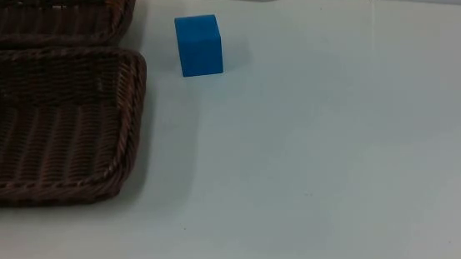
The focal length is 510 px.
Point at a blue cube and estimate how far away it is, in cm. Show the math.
Pixel: (197, 32)
Edges: (195, 17), (203, 74)
Span in pixels = √((203 - 195)² + (74 - 17)²) = 58 px
Real span ≈ 6.5 cm
Depth = focal length · real span / span in pixels = 510 · 6.5 / 58 = 57.2 cm
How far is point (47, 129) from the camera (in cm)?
53.1
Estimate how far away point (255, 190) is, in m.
0.498
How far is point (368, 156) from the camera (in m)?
0.530
